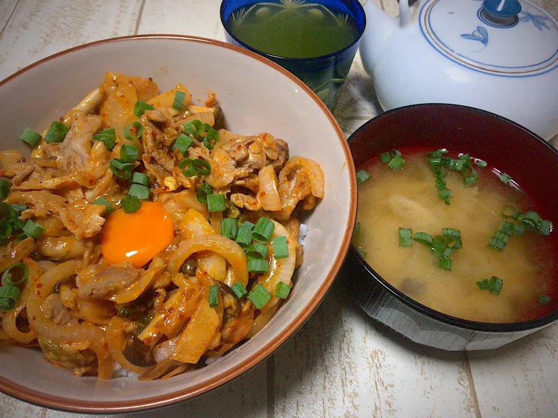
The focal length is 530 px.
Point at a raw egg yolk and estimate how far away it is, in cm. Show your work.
Position in the image: (136, 234)
Edges: (102, 250), (170, 219)
Span in pixels = sqrt((170 - 102)^2 + (250 - 219)^2) = 75 px
Real span: about 3.9 cm
Depth = focal length * real span / span in pixels = 530 * 3.9 / 75 = 27.6 cm
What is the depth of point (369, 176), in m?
0.36
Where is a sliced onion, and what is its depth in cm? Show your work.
Position in the image: (215, 247)
Edges: (176, 248), (247, 260)
Span in pixels = sqrt((247 - 176)^2 + (260 - 248)^2) = 72 px
Real span: about 3.5 cm
Depth = focal length * real span / span in pixels = 530 * 3.5 / 72 = 25.8 cm
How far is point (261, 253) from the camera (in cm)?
27.0
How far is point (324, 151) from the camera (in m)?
0.29
